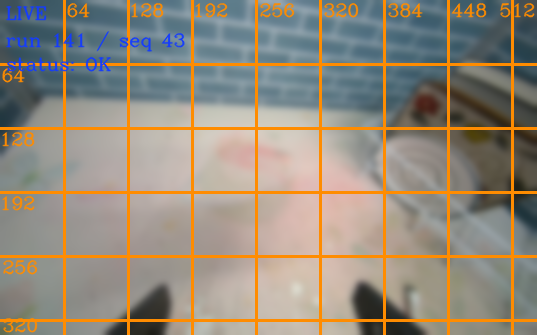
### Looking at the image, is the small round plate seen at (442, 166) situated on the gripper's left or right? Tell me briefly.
The small round plate seen at (442, 166)? right.

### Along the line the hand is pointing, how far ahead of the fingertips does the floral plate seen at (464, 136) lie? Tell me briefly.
24.3cm.

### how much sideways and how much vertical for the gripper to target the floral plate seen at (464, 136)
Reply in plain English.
Needs 33.7cm right and 1.5cm up to point at the floral plate seen at (464, 136).

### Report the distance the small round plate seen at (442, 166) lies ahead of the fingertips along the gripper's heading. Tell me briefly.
About 23.7cm.

